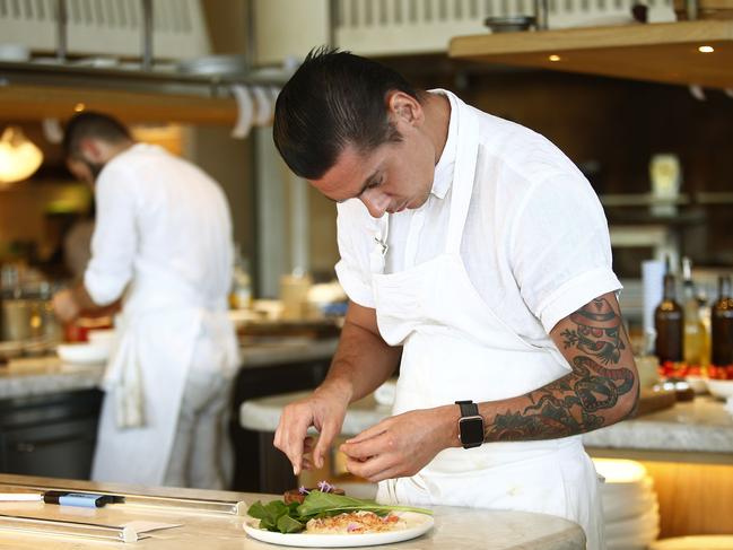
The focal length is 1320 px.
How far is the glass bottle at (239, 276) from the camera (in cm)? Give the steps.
Edges: (239, 245), (233, 309)
Real span ≈ 35.9 cm
Span in pixels = √((239 - 233)² + (309 - 245)²) = 64 px
Depth = focal length · real span / span in pixels = 1320 · 35.9 / 64 = 740.4 cm
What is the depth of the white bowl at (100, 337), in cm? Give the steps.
Edges: (88, 338), (114, 338)
Real span ≈ 10.5 cm
Span in pixels = 114 - 88 = 26 px
Depth = focal length · real span / span in pixels = 1320 · 10.5 / 26 = 533.1 cm
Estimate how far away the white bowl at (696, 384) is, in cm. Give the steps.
Edges: (686, 384), (706, 384)
Real span ≈ 5.9 cm
Span in pixels = 706 - 686 = 20 px
Depth = focal length · real span / span in pixels = 1320 · 5.9 / 20 = 389.4 cm
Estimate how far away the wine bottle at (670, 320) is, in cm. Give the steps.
Edges: (669, 273), (669, 364)
Real span ≈ 29.2 cm
Span in pixels = 364 - 273 = 91 px
Depth = focal length · real span / span in pixels = 1320 · 29.2 / 91 = 423.6 cm
